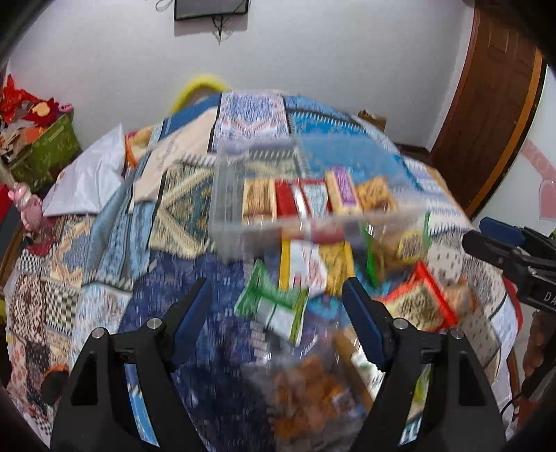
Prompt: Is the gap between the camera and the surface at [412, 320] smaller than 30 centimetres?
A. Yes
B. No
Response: A.

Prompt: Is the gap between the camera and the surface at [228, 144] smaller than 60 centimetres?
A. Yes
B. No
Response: A.

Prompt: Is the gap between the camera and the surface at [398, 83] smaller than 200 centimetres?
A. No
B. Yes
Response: B.

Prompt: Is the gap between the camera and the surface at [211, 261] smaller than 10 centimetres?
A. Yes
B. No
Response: B.

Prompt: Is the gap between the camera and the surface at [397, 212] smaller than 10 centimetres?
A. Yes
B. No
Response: B.

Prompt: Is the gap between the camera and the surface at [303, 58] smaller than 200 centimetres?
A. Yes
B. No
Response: A.

